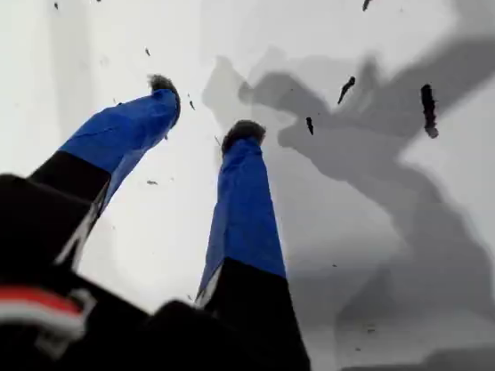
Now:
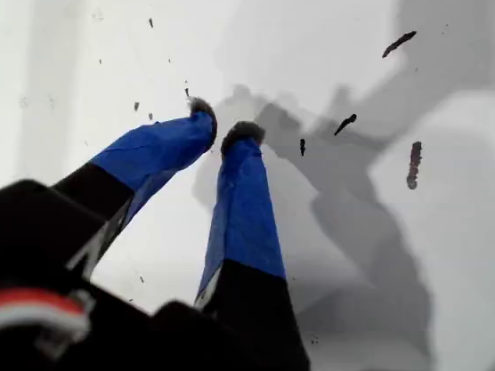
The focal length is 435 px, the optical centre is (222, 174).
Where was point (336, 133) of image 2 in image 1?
[339, 102]
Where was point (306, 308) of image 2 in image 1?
[357, 295]
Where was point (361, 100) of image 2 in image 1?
[354, 59]
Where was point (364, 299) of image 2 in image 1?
[414, 272]
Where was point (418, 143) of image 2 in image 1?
[427, 86]
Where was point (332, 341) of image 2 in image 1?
[393, 326]
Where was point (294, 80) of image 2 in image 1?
[285, 59]
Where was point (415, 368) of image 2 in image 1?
[491, 340]
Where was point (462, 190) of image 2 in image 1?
[486, 125]
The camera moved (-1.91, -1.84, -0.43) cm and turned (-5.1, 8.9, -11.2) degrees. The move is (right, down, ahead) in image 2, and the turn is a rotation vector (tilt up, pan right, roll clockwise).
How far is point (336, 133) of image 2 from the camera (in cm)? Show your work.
In image 1: (339, 102)
Lens distortion: small
Without the rotation = (339, 102) rotated by (5.1, -8.9, 11.2) degrees = (286, 82)
Shift in y = 82 - 133 = -51 px
Pixels from centre = 82 - 174 = -92 px
Depth = (focal length · move down - pixels from centre · move ahead) / shift = (435 · (-1.84) - (-92) · (-0.43)) / (-51) = (-800.4 - 39.56) / (-51) = -839.96 / (-51) = 16.5 cm
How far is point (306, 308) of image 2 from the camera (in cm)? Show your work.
In image 1: (357, 295)
Lens distortion: small
Without the rotation = (357, 295) rotated by (5.1, -8.9, 11.2) degrees = (263, 267)
Shift in x = 263 - 306 = -43 px
Pixels from centre = 263 - 222 = 41 px
Depth = (focal length · move right - pixels from centre · move ahead) / shift = (435 · (-1.91) - 41 · (-0.43)) / (-43) = (-830.85 - (-17.63)) / (-43) = -813.22 / (-43) = 18.9 cm
